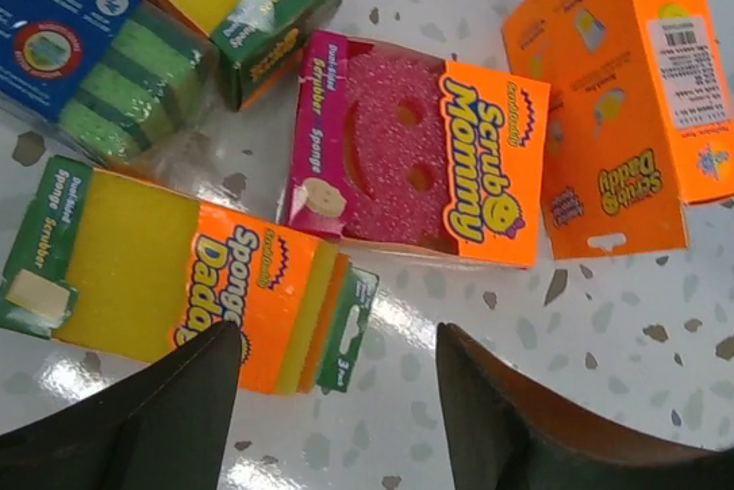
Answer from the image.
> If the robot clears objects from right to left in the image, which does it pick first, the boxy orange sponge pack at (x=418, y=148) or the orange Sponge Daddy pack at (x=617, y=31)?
the orange Sponge Daddy pack
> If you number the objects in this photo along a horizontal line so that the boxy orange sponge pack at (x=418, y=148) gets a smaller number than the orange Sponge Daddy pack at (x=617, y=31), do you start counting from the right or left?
left
